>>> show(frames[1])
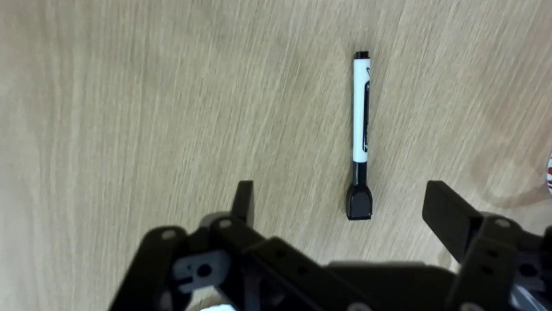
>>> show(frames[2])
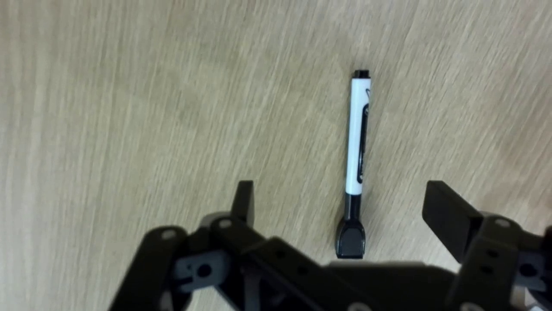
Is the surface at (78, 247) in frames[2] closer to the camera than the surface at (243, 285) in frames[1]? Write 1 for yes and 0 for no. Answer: 0
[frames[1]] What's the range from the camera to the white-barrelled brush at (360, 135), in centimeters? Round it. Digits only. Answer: 22
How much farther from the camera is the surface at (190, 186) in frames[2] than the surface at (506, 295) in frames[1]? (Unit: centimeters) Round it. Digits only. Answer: 13
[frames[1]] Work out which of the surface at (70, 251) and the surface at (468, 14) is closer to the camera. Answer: surface at (468, 14)
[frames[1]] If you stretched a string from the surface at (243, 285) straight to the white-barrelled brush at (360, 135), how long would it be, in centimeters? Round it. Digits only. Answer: 15
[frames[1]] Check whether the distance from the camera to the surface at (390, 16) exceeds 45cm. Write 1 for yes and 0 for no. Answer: 0
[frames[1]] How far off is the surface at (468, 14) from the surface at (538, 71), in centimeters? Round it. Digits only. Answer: 7
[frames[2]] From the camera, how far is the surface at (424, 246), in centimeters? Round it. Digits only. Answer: 22
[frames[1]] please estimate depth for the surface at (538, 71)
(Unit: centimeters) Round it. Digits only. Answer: 22
